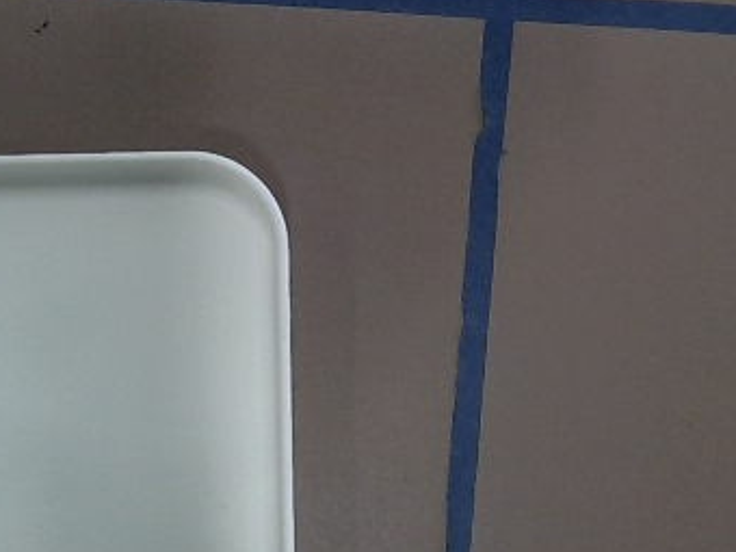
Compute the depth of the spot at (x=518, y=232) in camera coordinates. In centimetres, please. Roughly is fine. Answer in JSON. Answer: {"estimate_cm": 36}
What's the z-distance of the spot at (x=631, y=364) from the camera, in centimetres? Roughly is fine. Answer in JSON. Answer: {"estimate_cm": 36}
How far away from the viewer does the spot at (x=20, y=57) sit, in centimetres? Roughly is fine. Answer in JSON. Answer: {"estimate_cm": 34}
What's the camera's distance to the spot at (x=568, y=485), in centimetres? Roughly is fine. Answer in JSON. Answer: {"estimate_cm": 37}
